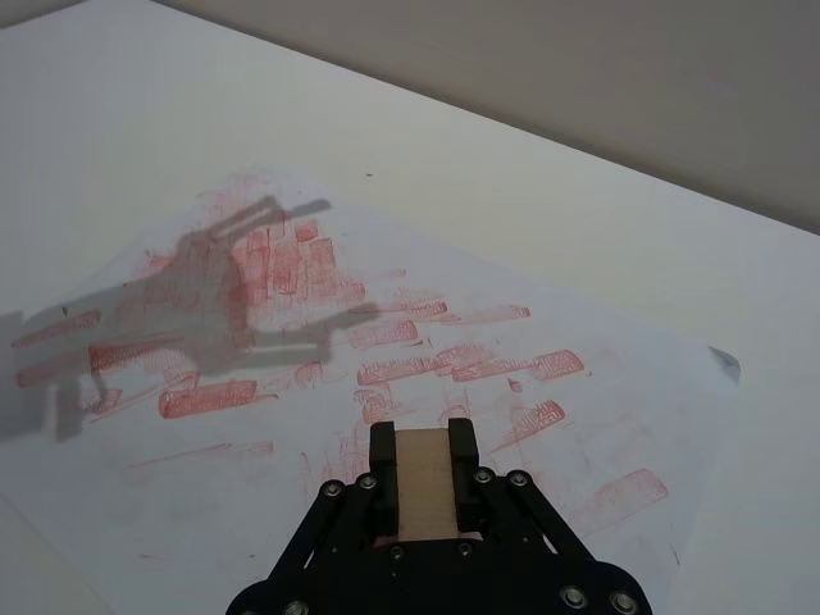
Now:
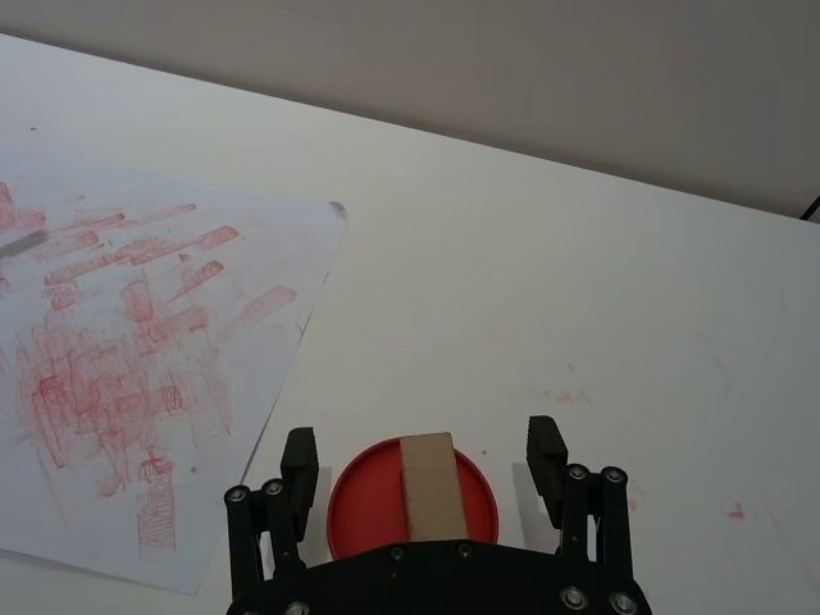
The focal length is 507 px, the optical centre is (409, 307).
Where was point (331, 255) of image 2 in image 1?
[716, 436]
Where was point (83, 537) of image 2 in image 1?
out of view
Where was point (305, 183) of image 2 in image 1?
[676, 311]
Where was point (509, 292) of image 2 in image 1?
out of view
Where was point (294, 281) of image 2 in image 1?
[662, 464]
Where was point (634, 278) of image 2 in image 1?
out of view
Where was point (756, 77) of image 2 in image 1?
out of view
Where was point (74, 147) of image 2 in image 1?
[401, 208]
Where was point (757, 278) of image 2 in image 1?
out of view
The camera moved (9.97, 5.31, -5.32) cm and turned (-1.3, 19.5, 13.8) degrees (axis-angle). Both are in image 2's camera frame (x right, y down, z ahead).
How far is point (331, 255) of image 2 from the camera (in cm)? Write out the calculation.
In image 1: (716, 436)
Lens distortion: small
With the camera's turn undone = (716, 436) rotated by (1.3, -19.5, -13.8) degrees = (531, 360)
Shift in x = 531 - 331 = 200 px
Pixels from centre = 531 - 409 = 122 px
Depth = (focal length · move right - pixels from centre · move ahead) / shift = (507 · 9.97 - 122 · (-5.32)) / 200 = (5054.79 - (-649.04)) / 200 = 5703.83 / 200 = 28.5 cm
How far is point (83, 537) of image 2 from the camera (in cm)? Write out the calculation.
In image 1: out of view, so can't triangulate
Depth ≈ 18.8 cm
